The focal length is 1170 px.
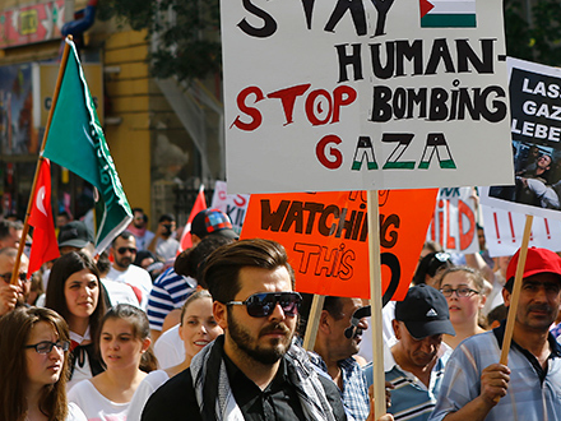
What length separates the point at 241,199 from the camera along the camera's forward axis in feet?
39.3

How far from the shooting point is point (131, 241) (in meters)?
10.0

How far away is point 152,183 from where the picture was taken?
900 inches

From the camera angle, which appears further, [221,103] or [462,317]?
[221,103]

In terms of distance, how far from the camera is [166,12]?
20.9 m

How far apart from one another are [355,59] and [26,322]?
167cm

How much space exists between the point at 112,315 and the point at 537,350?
202 centimetres

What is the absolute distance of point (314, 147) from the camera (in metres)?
3.95

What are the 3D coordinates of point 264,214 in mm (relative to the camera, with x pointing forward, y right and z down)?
(5310, -73, 20)

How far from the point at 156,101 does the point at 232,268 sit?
19.7 m

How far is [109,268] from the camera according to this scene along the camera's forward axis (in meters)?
8.44

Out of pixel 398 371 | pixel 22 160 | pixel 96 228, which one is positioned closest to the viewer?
pixel 398 371

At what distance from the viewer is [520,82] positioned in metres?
5.33

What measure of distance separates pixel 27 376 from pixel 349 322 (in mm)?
1391

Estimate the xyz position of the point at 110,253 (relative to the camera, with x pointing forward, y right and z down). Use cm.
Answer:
(1179, -172, 43)

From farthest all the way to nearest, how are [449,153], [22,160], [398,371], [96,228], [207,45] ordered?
[22,160], [207,45], [96,228], [398,371], [449,153]

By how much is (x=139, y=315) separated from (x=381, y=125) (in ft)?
6.97

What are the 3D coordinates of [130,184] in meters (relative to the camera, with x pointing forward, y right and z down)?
(23.47, -3.02, -0.53)

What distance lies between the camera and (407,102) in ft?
13.2

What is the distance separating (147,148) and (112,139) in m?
1.22

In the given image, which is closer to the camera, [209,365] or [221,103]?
[209,365]

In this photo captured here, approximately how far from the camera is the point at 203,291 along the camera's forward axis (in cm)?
590

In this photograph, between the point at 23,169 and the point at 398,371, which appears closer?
the point at 398,371
